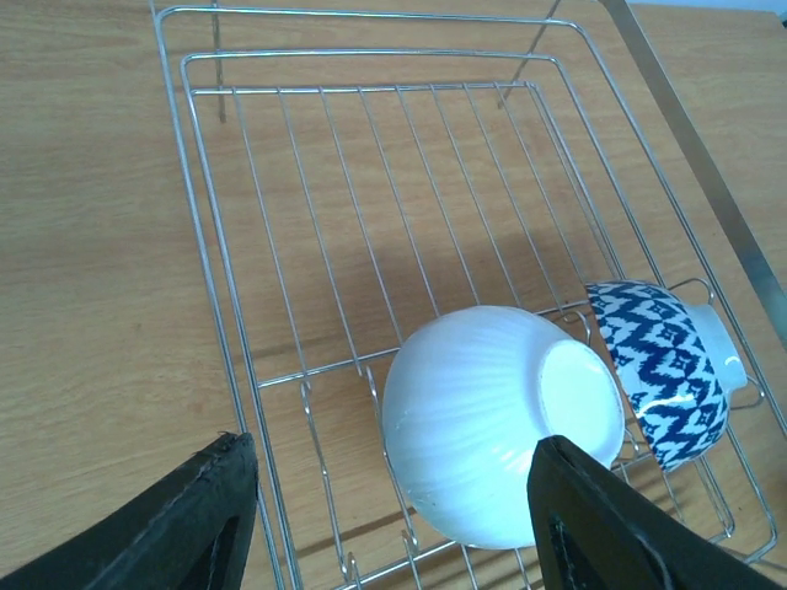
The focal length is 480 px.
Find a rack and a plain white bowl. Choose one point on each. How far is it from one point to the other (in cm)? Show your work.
Rack: at (438, 175), depth ≈ 37.3 cm
Plain white bowl: at (490, 380), depth ≈ 19.9 cm
Gap across the image ≈ 12.7 cm
Depth gap = 37.3 - 19.9 = 17.4 cm
Straight-line distance = √(gap across the image² + depth gap²) = √(12.7² + 17.4²) = 21.5 cm
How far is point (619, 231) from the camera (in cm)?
41.1
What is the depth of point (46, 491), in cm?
23.3
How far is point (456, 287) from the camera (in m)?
0.34
